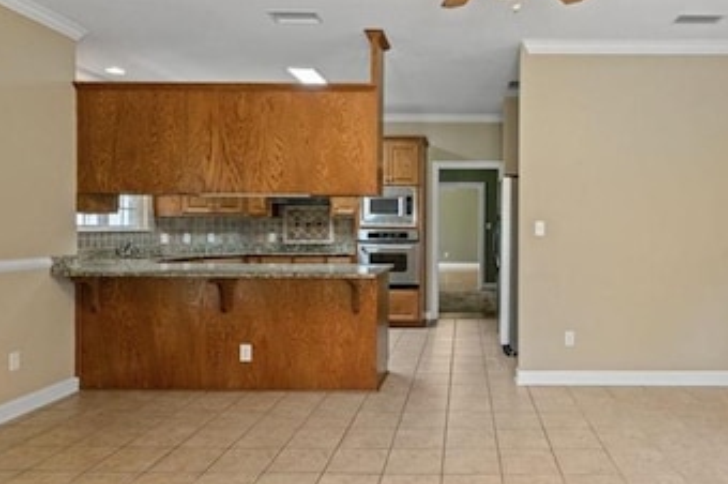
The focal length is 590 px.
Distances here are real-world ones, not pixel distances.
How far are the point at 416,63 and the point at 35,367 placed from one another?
3562mm

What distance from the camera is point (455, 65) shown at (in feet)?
16.5

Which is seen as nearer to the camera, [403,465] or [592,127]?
[403,465]

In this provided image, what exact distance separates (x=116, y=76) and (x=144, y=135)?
1758mm

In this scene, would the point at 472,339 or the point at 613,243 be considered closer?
the point at 613,243

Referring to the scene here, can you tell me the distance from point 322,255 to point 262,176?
2050 millimetres

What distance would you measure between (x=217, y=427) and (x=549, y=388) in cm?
230

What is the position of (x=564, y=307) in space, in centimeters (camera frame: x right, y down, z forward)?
(155, 50, 433)

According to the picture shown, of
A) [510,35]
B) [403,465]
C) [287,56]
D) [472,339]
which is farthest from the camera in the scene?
[472,339]

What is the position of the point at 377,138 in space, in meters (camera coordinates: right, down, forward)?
(0.14, -0.79, 4.47)

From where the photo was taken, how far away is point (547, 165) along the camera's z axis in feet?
14.1

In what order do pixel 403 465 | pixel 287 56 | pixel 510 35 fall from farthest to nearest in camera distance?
pixel 287 56 > pixel 510 35 > pixel 403 465

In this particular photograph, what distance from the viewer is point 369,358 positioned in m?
4.41

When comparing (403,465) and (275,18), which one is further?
(275,18)

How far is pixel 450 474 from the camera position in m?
2.91

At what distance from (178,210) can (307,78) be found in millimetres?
2091

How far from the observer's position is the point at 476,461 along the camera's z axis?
120 inches

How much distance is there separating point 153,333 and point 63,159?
1.40m

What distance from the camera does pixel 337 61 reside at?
205 inches

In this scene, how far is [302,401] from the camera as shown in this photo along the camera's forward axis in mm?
4269

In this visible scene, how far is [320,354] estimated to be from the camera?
4522 mm

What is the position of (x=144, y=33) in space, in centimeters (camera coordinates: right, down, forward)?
(-157, -155, 468)

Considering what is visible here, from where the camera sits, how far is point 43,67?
4408 millimetres
